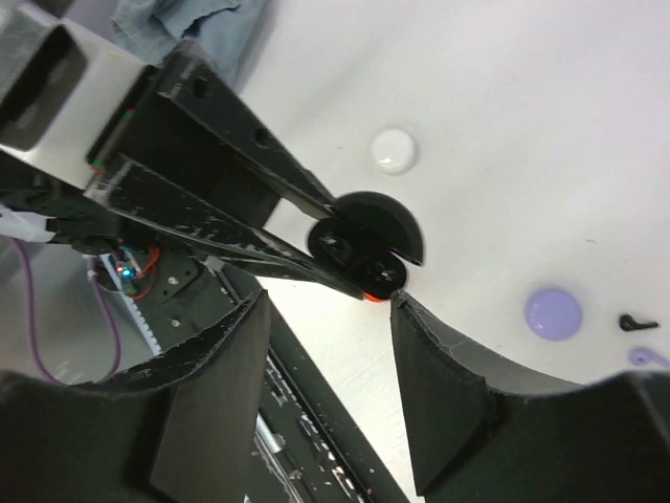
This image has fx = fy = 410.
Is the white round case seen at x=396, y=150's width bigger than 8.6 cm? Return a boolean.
false
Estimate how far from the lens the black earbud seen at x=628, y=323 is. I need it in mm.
379
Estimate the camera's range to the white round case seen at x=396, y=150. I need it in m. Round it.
0.45
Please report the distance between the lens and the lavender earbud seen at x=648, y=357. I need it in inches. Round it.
15
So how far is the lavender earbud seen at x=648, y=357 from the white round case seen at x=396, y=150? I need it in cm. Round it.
31
